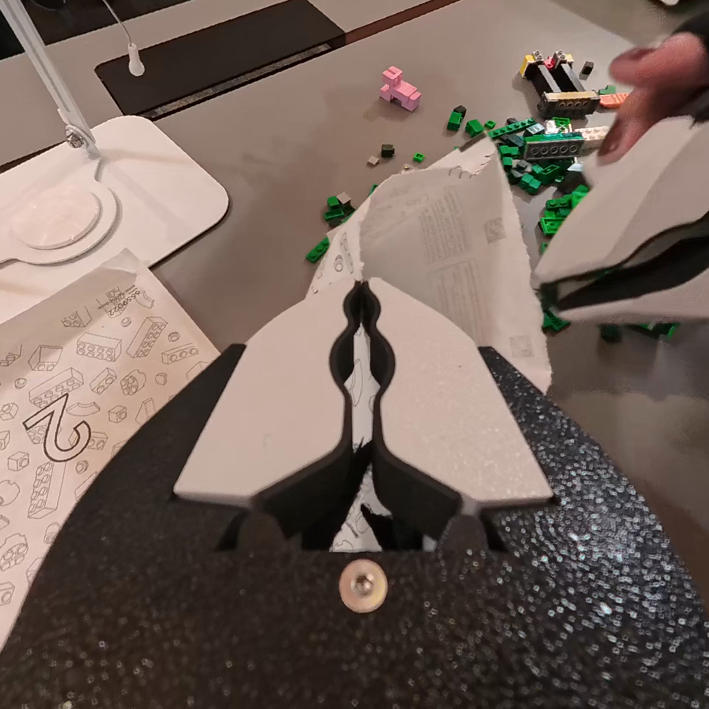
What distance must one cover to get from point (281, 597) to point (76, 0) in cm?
251.2

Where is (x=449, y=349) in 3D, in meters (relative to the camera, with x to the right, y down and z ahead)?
(0.023, -0.002, 0.096)

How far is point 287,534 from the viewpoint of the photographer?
0.07 m

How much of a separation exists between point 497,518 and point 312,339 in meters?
0.06

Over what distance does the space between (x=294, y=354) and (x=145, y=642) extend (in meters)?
0.06

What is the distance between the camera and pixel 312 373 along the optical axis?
0.09 meters

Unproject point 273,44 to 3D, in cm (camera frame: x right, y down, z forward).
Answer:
(-8.9, -34.3, 40.0)

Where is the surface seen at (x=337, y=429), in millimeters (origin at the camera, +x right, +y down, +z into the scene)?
(-3, 13, 77)

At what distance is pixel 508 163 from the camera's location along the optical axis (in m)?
0.33

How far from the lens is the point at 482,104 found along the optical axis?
0.37 meters

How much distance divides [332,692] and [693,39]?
0.547 ft

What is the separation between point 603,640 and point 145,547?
0.06 m

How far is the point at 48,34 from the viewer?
1.50m

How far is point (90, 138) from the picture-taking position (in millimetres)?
316

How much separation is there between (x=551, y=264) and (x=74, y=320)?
290mm

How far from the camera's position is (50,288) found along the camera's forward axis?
290mm

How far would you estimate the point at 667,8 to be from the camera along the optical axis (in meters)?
0.43

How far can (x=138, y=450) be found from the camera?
7.3 cm
